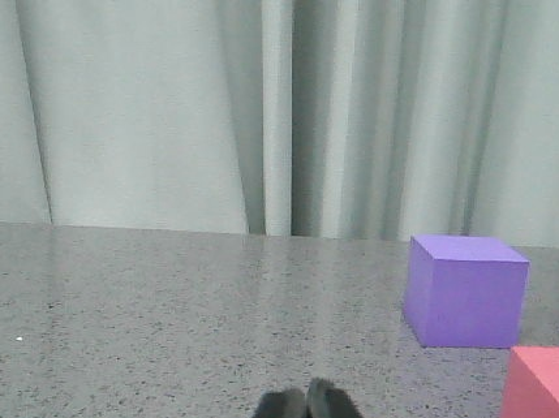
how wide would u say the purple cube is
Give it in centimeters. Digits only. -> 7.7
